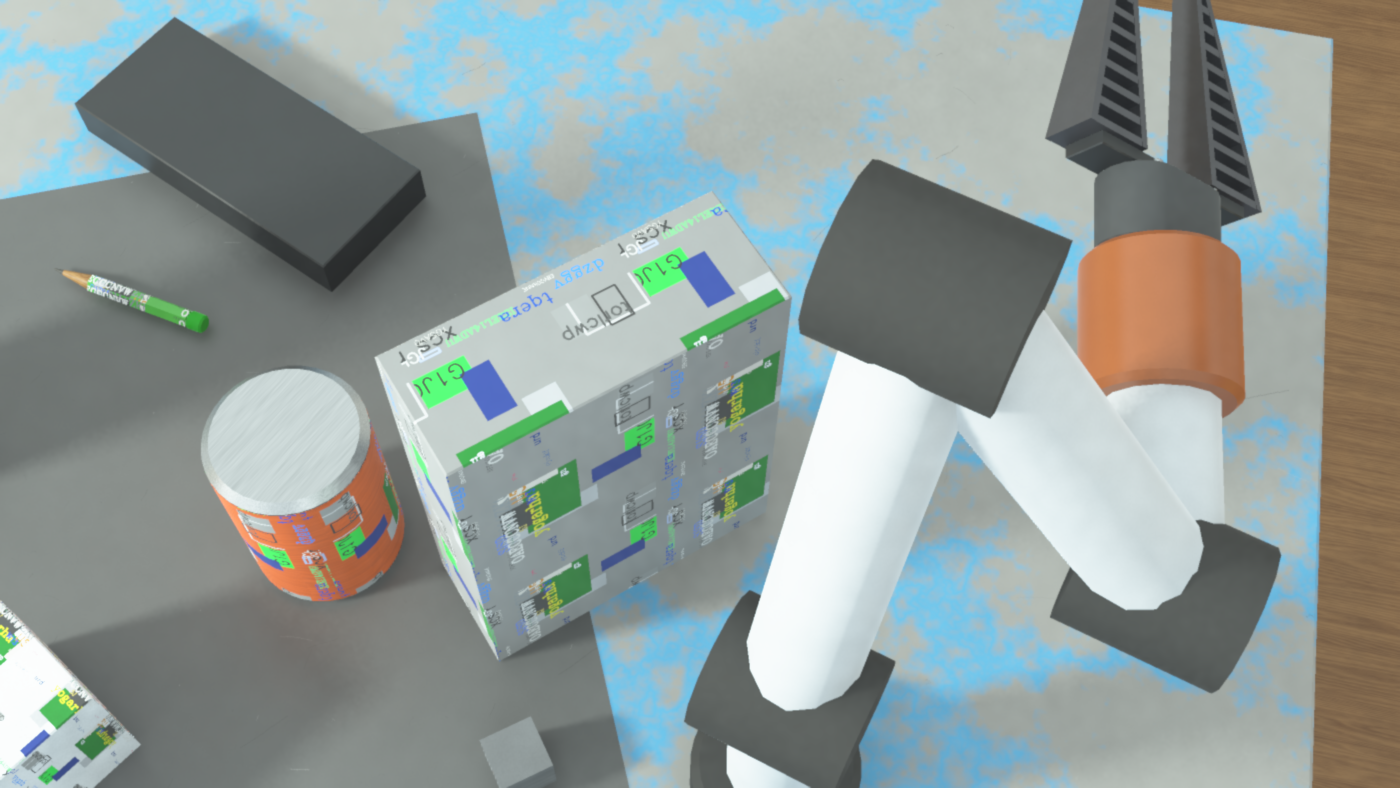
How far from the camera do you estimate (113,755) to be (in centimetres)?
73.3

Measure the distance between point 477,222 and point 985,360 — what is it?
0.49 m

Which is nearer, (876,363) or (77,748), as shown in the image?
(876,363)

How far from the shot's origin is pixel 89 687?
0.76 metres

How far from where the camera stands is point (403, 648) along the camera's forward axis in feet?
2.53

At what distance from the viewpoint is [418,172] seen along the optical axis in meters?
0.88

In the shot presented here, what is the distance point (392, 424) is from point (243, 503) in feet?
0.49

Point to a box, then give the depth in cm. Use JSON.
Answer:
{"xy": [253, 152], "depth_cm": 87.9}

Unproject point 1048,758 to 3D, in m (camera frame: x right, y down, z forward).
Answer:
(0.163, 0.171, 0.751)

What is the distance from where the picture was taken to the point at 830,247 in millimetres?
464

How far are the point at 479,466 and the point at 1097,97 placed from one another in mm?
275

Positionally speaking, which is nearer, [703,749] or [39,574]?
[703,749]

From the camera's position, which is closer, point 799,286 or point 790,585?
point 790,585

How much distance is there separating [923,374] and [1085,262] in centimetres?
18.6

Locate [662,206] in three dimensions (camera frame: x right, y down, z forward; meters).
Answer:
(-0.021, -0.105, 0.898)

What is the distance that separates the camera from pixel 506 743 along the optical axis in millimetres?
725

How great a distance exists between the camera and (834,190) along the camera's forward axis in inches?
35.63

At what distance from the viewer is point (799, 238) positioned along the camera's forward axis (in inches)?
35.00
